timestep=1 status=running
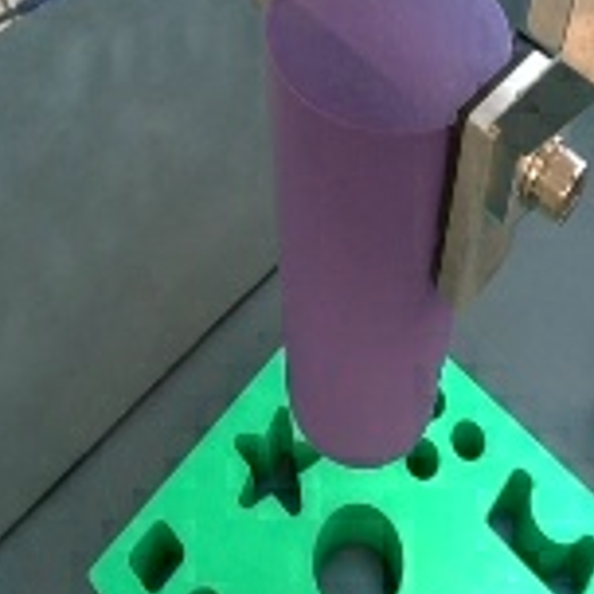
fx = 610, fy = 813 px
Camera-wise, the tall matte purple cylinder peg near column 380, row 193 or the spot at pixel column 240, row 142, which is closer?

That would be the tall matte purple cylinder peg near column 380, row 193.

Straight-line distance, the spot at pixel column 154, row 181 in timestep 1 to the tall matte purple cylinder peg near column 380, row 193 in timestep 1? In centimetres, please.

Roughly 36.8 centimeters in a straight line.

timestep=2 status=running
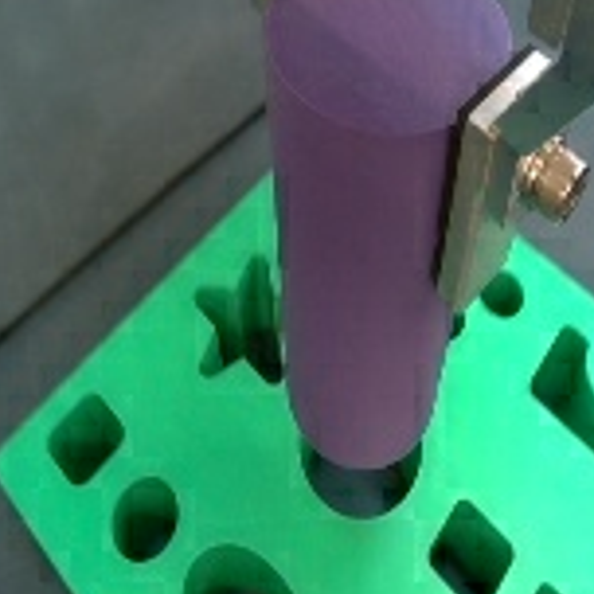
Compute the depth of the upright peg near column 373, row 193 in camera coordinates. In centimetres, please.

Around 11.6 centimeters.

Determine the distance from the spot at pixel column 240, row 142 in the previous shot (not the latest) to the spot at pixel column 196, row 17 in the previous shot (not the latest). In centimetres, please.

7.6 centimeters or so.

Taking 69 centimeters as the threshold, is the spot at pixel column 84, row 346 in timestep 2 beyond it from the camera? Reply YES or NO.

NO.

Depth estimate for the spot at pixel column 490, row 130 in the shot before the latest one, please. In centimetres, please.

Approximately 10.3 centimeters.

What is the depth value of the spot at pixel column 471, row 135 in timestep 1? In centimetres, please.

Roughly 10.7 centimeters from the viewpoint.

